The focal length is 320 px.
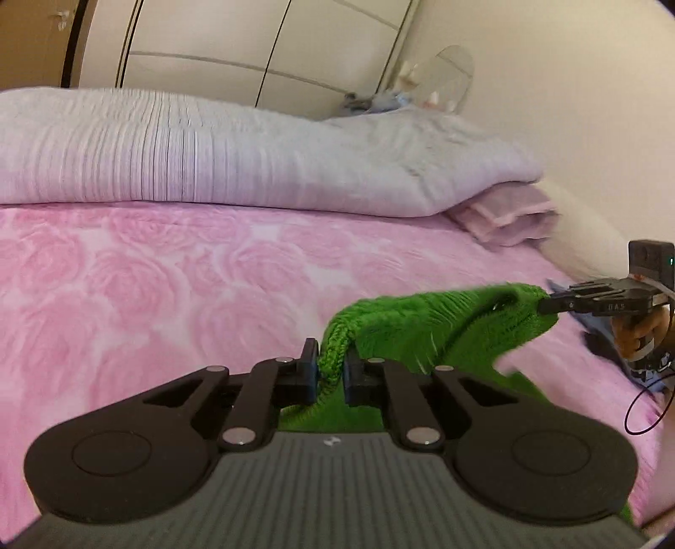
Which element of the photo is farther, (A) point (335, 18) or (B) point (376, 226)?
(A) point (335, 18)

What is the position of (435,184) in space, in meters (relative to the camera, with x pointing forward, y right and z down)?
(0.760, 0.266, -0.227)

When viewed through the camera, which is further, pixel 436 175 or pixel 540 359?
pixel 436 175

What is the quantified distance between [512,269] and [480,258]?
11.8 cm

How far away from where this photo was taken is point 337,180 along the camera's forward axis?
60.7 centimetres

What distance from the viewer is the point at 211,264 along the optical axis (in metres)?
0.391

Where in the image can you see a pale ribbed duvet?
(236, 156)

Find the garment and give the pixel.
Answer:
[426,325]

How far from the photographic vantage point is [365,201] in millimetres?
658

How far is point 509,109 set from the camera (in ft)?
4.278

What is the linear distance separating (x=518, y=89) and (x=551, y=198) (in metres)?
0.710

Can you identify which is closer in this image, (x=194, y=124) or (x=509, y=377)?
(x=509, y=377)

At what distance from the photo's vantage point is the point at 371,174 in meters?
0.656

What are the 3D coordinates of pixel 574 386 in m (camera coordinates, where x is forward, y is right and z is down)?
(0.404, 0.425, 0.197)

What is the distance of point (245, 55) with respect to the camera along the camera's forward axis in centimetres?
143.9

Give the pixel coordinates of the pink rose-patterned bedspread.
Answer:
[169,270]

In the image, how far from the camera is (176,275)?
35.1 cm

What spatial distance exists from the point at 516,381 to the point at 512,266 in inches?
20.27

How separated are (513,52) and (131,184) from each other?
187.9cm

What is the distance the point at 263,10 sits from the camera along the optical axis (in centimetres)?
128.5
